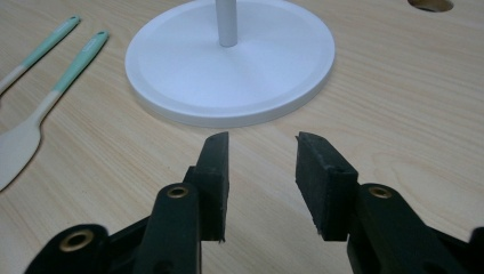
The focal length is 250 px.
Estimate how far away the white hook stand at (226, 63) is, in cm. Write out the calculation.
Real size ≈ 19.3 cm
Edge pixels: (126, 63), (331, 63)
Apparent size = 331 - 126 = 205 px
Distance from the camera = focal length · real size / apparent size = 250 · 19.3 / 205 = 23.5 cm
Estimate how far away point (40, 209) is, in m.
0.165
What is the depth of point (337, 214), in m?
0.074
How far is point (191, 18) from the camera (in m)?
0.286
